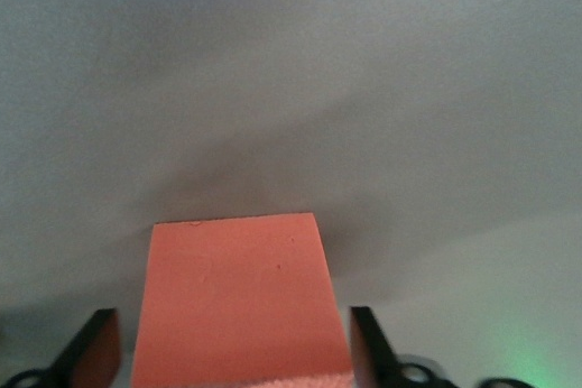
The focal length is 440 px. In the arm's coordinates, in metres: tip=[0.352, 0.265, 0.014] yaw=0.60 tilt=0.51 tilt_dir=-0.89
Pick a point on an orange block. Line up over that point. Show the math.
Orange block: pixel (232, 307)
Spot straight below the gripper: (235, 275)
Error right in the image ≈ 0.001 m
Error up in the image ≈ 0.033 m (measured parallel to the ground, though from here the point appears below the landing spot)
Image right, in the arm's axes = (cos(yaw), sin(yaw)) = (cos(0.60), sin(0.60)) = (0.825, 0.565)
Image up, in the arm's axes = (-sin(yaw), cos(yaw)) = (-0.565, 0.825)
Move = error right × image right + error up × image up = 0.001 × (0.825, 0.565) + 0.033 × (-0.565, 0.825) = (-0.018, 0.028) m
Goal = tip + move = (0.352, 0.265) + (-0.018, 0.028) = (0.334, 0.293) m
Length of the move = √((-0.018)² + 0.028²) = 0.033 m
Lined up to begin with (within 0.02 m)? 0.033 ≥ 0.02, so no
